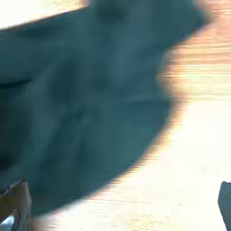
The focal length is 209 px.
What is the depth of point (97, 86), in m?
0.270
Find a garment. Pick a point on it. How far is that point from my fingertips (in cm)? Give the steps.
Where the fingertips would meet: pixel (128, 191), depth ≈ 9.5 cm
Garment: pixel (41, 96), depth ≈ 27.6 cm
Forward = object depth − fingertip depth = 27.6 − 9.5 = 18.1 cm
Right of the fingertips ≈ -11.6 cm
Down from the fingertips ≈ -5.9 cm
Total distance = √(forward² + right² + down²) = √(18.1² + (-11.6)² + (-5.9)²) = 22.3 cm
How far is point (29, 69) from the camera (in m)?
0.279
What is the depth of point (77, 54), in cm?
27.6
